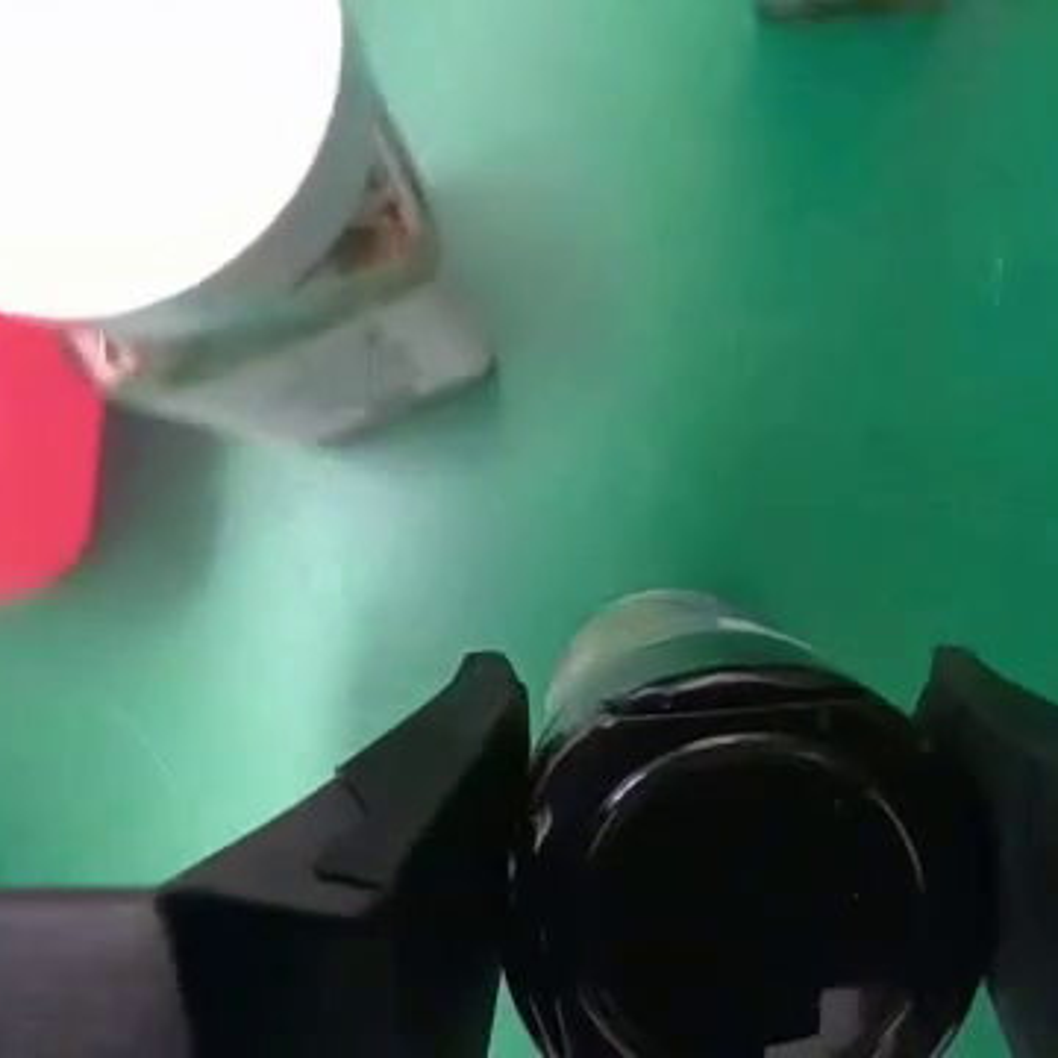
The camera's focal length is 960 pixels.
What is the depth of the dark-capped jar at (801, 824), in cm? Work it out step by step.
Actual span ≈ 4.0 cm
Opposite edges: (527, 824), (985, 824)
Span in the image = 985 - 527 = 458 px
Distance = focal length × actual span / span in the image = 960 × 4.0 / 458 = 8.4 cm
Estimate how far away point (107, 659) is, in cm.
18.1
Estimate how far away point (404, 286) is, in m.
0.11
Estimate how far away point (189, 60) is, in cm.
7.5
